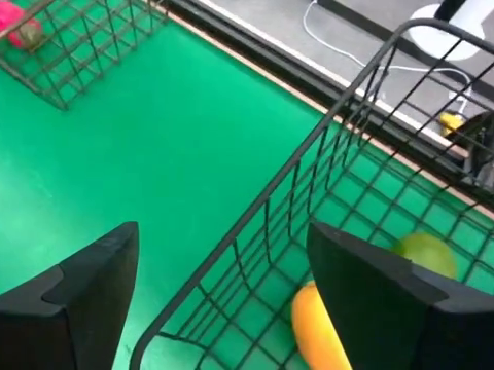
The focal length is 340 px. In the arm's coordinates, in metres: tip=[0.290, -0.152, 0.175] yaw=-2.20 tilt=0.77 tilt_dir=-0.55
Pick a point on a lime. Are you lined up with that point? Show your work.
Lime: at (423, 252)
Spot straight below the gripper: (230, 294)
Error right in the picture ≈ 0.136 m
Error up in the picture ≈ 0.024 m
Picture right, in the arm's axes = (cos(yaw), sin(yaw)) = (cos(-2.20), sin(-2.20)) = (-0.589, -0.808)
Picture up, in the arm's axes = (-sin(yaw), cos(yaw)) = (0.808, -0.589)
Move = error right * picture right + error up * picture up = 0.136 * (-0.589, -0.808) + 0.024 * (0.808, -0.589) = (-0.061, -0.124) m
New position = tip + move = (0.290, -0.152) + (-0.061, -0.124) = (0.229, -0.276) m
Distance to move = sqrt((-0.061)^2 + (-0.124)^2) = 0.138 m
Lined up (within 0.02 m)? 0.138 >= 0.02, so no
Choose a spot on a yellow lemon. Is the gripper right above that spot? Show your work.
Yellow lemon: at (320, 324)
Spot straight below the gripper: (230, 294)
Error right in the picture ≈ 0.059 m
Error up in the picture ≈ -0.023 m
Picture right, in the arm's axes = (cos(yaw), sin(yaw)) = (cos(-2.20), sin(-2.20)) = (-0.589, -0.808)
Picture up, in the arm's axes = (-sin(yaw), cos(yaw)) = (0.808, -0.589)
Move = error right * picture right + error up * picture up = 0.059 * (-0.589, -0.808) + (-0.023) * (0.808, -0.589) = (-0.053, -0.034) m
New position = tip + move = (0.290, -0.152) + (-0.053, -0.034) = (0.237, -0.186) m
Distance to move = sqrt((-0.053)^2 + (-0.034)^2) = 0.063 m
Lined up (within 0.02 m)? 0.063 >= 0.02, so no
